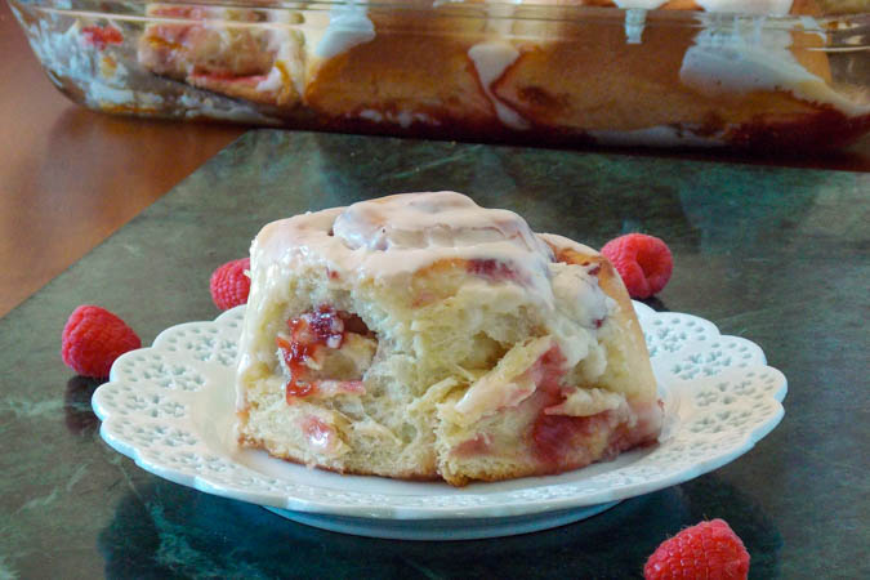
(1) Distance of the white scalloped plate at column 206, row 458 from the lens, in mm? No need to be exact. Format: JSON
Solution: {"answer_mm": 473}
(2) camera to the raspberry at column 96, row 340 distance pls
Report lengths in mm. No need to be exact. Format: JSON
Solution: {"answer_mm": 563}
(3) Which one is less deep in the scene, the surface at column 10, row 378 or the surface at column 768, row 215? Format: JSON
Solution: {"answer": "surface at column 10, row 378"}
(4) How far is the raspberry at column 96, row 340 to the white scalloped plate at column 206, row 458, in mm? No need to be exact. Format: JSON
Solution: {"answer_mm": 104}
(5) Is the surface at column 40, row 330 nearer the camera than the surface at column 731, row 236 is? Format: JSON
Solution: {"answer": true}
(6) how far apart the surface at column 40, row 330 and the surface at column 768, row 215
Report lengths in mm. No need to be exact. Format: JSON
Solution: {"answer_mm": 289}
